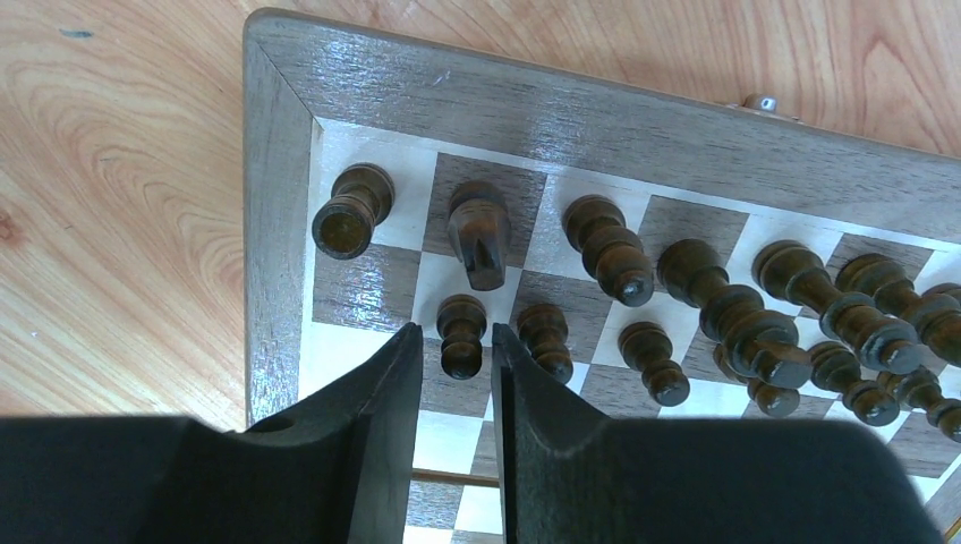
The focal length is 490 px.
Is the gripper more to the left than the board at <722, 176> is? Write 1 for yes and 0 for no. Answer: 1
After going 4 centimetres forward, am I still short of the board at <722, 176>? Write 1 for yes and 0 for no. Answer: 0
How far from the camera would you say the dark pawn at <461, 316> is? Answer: That's 15 centimetres.
